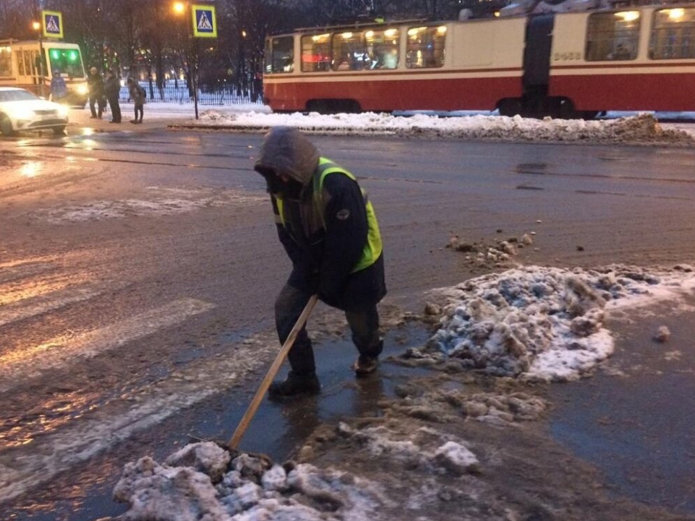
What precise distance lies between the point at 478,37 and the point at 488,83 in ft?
4.83

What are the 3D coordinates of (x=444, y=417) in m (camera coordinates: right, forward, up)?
(0.50, 3.63, -0.81)

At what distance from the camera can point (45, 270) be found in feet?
21.2

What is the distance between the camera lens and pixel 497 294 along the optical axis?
16.2 ft

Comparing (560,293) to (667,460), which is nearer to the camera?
(667,460)

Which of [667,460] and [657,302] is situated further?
[657,302]

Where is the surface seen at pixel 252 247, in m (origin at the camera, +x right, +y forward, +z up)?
(-0.97, 7.18, 0.13)

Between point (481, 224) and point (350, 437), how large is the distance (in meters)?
4.94

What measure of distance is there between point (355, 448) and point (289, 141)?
150 centimetres

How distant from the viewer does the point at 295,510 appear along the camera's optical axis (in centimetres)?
275

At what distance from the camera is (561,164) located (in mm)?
12942

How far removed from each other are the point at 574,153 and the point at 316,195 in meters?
12.5

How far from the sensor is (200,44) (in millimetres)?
51067

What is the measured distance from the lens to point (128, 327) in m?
5.06

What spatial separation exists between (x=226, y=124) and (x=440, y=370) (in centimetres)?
2116

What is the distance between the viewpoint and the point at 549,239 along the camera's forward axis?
7.28 meters

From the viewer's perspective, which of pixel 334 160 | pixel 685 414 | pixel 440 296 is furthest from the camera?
pixel 334 160

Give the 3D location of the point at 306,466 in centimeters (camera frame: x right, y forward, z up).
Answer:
(-18, 311, -91)

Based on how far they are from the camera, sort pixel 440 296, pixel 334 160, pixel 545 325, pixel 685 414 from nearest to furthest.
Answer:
pixel 685 414 < pixel 545 325 < pixel 440 296 < pixel 334 160

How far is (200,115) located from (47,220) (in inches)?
841

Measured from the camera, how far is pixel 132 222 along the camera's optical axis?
8407 mm

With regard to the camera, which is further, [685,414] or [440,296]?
[440,296]

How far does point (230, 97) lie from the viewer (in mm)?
45210
